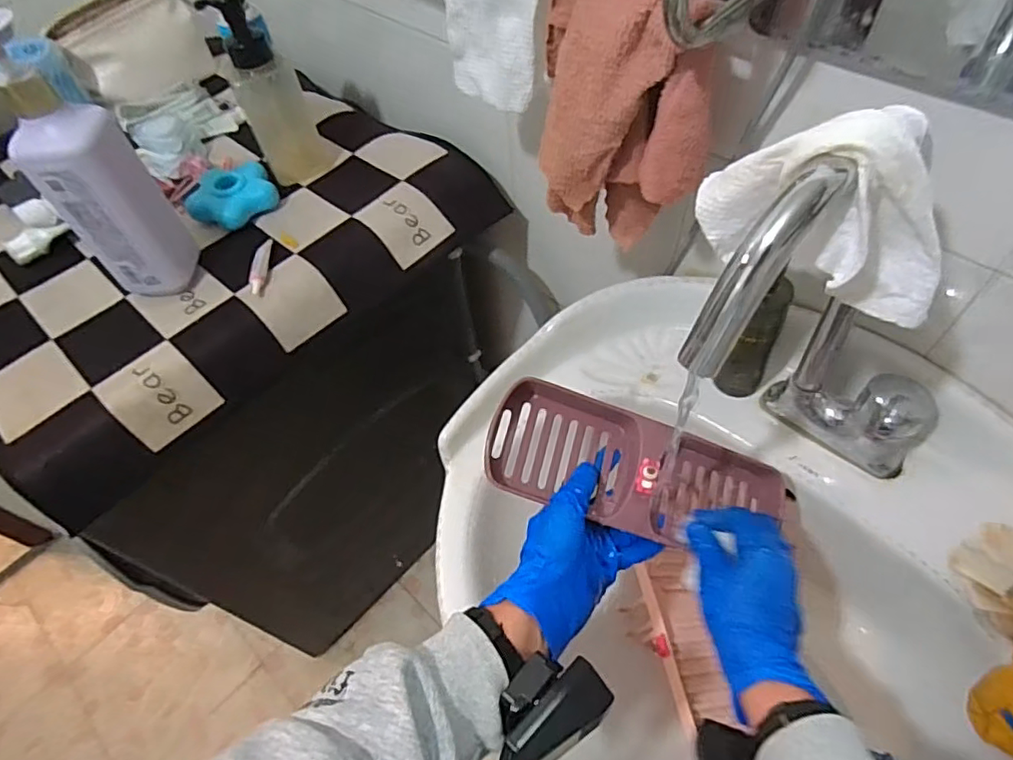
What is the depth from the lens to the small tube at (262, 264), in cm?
63.5
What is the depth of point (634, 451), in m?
0.444
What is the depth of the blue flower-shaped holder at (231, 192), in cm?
69.1
